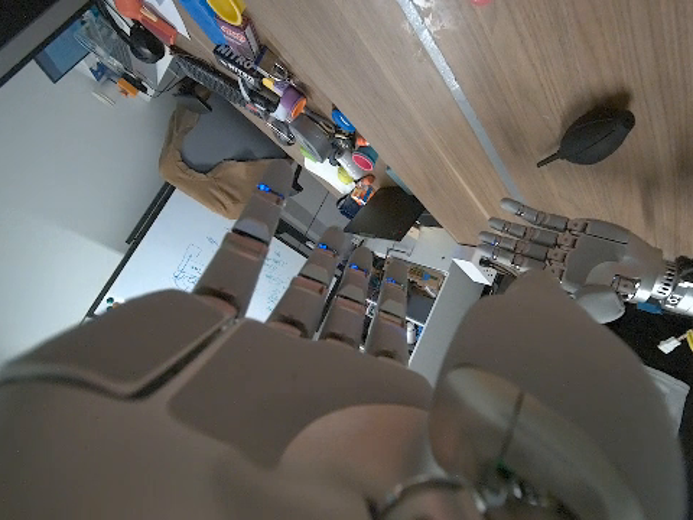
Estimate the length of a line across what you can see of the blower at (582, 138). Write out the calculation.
True span ~ 5.2 cm
Opposite edges: (570, 125), (603, 159)
Span in the image = sqrt((603 - 570)**2 + (159 - 125)**2) = 47 px
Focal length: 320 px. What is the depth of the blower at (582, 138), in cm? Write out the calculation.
Depth = focal length * true span / span in the image = 320 * 5.2 / 47 = 35.4 cm
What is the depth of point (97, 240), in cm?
171.6
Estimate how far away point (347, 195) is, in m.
1.259
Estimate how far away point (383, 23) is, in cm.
40.0
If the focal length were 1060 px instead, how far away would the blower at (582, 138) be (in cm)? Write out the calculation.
Depth = focal length * true span / span in the image = 1060 * 5.2 / 47 = 117.3 cm
